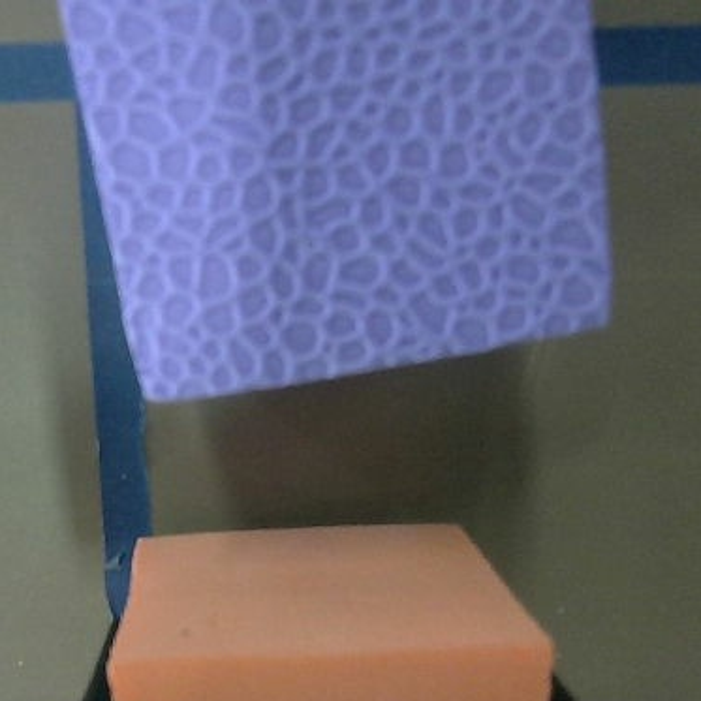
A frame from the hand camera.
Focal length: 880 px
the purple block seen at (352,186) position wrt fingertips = Right 0 cm; up 8 cm; back 4 cm
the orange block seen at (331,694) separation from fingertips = 4 cm
